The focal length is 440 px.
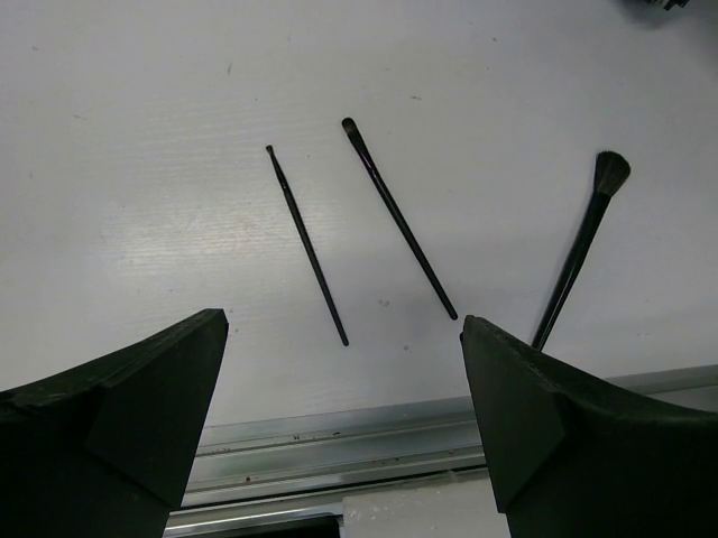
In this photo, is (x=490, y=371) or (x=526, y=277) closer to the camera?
(x=490, y=371)

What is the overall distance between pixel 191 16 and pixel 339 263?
0.704ft

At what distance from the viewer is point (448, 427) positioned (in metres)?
0.362

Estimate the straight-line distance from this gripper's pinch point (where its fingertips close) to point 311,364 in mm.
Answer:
205

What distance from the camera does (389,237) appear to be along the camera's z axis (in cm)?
34.3

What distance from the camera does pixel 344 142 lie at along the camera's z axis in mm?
336

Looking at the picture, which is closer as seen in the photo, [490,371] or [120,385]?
[120,385]

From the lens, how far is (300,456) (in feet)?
1.171

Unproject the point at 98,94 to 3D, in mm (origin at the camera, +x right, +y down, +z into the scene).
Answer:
(-193, -132, 322)

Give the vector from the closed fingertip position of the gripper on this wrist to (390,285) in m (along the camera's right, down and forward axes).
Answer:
(0.031, -0.007, 0.196)

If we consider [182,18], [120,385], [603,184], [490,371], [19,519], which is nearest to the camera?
[19,519]

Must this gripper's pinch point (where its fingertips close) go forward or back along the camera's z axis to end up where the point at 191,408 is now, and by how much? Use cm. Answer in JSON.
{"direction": "back", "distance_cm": 2.8}

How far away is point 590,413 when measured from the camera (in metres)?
0.067

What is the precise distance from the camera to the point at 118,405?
0.085 m

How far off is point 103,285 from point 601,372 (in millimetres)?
402

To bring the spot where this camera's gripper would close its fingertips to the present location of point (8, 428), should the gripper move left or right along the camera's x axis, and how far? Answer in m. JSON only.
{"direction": "left", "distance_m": 0.041}

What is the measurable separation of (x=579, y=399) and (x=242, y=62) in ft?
1.097

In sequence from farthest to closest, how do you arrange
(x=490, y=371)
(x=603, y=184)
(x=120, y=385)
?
(x=603, y=184), (x=490, y=371), (x=120, y=385)

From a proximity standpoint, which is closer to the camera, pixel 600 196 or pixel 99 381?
pixel 99 381

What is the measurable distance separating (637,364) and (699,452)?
1.233 ft

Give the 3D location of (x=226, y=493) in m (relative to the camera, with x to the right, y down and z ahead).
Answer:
(-0.108, 0.180, 0.356)

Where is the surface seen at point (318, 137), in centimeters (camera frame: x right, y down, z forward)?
(-3.1, -10.3, 33.5)

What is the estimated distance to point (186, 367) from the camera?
0.388 ft

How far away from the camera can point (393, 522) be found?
0.347 m

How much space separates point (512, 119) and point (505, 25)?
0.073m

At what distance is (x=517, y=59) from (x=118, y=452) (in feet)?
1.209

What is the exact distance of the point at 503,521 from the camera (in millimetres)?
106
